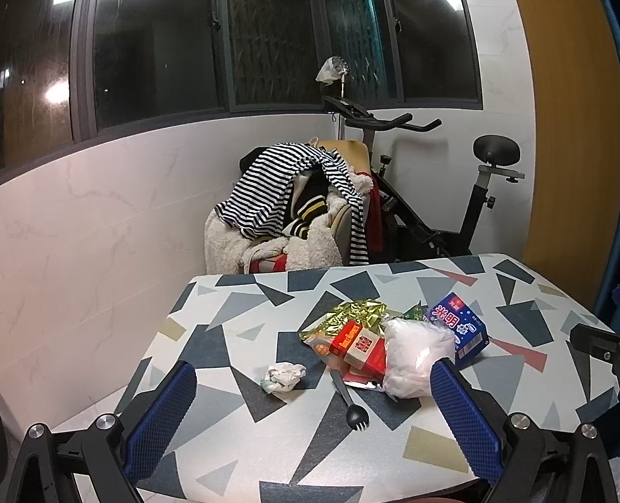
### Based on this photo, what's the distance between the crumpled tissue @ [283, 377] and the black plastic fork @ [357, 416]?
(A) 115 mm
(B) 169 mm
(A)

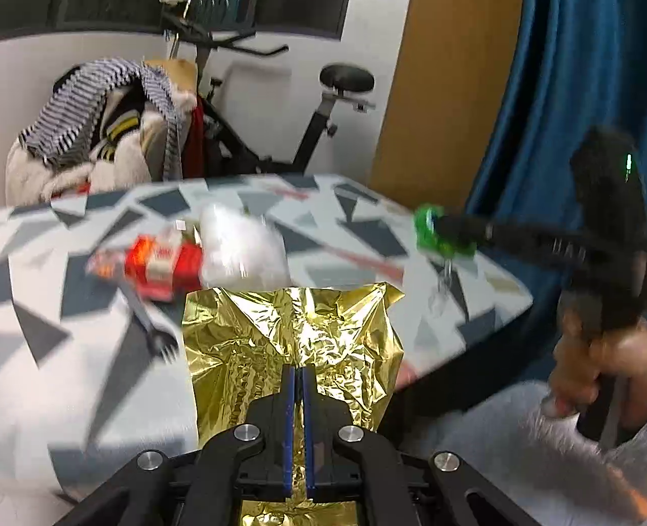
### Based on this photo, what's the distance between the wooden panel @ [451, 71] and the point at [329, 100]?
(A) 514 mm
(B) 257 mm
(A)

